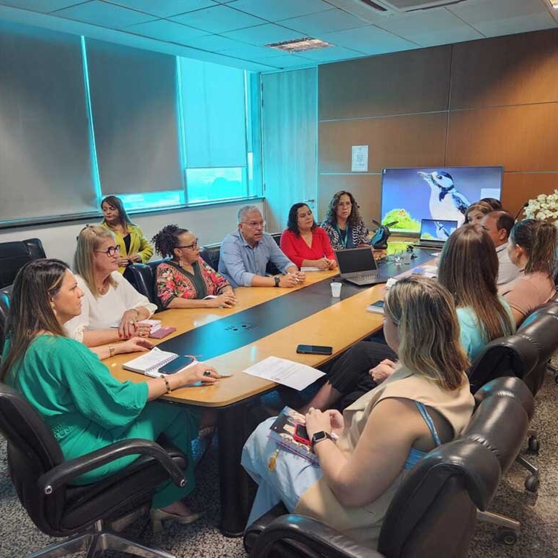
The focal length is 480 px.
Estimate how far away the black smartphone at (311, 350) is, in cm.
219.5
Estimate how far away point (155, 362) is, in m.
2.029
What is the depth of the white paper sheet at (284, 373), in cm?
197.3
